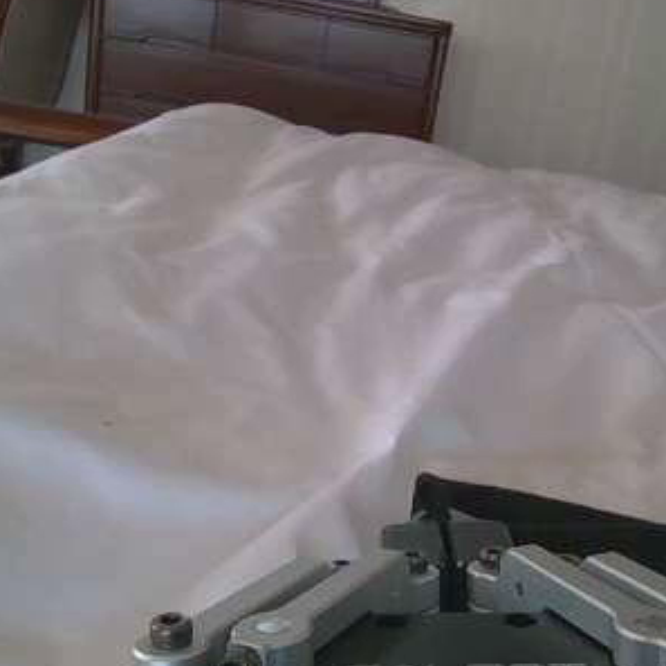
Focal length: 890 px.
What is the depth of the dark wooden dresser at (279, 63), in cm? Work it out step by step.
Real span ≈ 113.0 cm
Edges: (89, 37), (438, 85)
Span in pixels = √((438 - 89)² + (85 - 37)²) = 352 px
Distance = focal length × real span / span in pixels = 890 × 113.0 / 352 = 285.7 cm
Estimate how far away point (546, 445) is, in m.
0.408
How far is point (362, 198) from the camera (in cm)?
91.3
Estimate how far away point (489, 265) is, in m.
0.710
